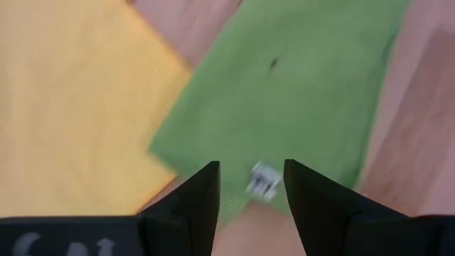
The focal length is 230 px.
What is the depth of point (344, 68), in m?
0.198
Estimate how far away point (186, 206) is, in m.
0.063
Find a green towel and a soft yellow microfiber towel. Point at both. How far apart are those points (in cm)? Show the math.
Green towel: pixel (275, 105), depth ≈ 20.1 cm
Soft yellow microfiber towel: pixel (94, 75), depth ≈ 22.3 cm
Difference across the image ≈ 17.5 cm
Depth difference = 22.3 − 20.1 = 2.2 cm
Distance = √(difference across the image² + depth difference²) = √(17.5² + 2.2²) = 17.6 cm
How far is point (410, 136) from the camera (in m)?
0.186
